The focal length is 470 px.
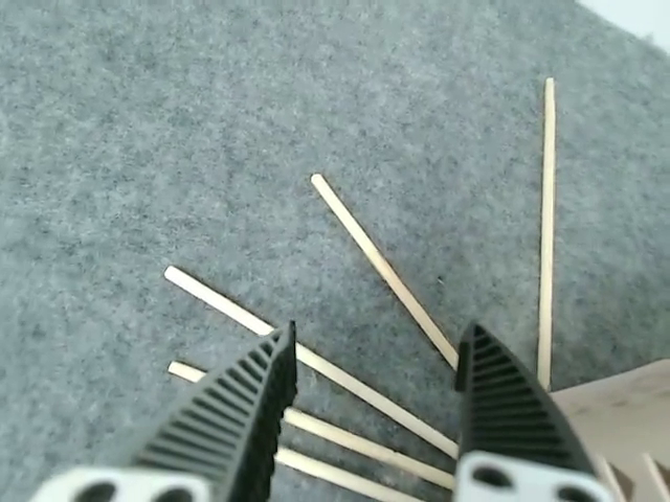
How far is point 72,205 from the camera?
0.214 metres

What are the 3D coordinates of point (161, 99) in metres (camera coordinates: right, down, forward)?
(-0.087, -0.077, 0.237)

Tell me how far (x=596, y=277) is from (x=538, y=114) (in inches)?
4.15

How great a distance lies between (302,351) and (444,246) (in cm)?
9.7

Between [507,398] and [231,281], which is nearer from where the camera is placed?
[507,398]

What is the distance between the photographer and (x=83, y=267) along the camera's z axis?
0.686 ft

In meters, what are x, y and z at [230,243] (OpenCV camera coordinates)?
(-0.050, -0.005, 0.229)

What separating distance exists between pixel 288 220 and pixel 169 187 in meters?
0.059

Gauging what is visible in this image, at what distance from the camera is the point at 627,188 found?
0.292 meters

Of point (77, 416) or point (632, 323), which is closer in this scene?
point (77, 416)

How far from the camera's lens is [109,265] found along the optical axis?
212mm

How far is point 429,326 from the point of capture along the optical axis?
244mm

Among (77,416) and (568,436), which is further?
(77,416)

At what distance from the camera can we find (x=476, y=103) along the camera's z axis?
0.284 m

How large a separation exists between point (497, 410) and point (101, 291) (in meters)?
0.179

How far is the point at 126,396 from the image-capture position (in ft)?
0.667

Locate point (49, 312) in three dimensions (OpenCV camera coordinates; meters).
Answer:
(-0.121, 0.025, 0.202)

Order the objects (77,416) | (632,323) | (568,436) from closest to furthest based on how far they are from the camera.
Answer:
1. (568,436)
2. (77,416)
3. (632,323)

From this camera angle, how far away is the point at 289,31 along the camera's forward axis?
265mm

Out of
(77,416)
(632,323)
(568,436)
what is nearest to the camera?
(568,436)

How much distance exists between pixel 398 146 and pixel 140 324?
0.531ft

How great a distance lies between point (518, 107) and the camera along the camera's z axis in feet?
0.956
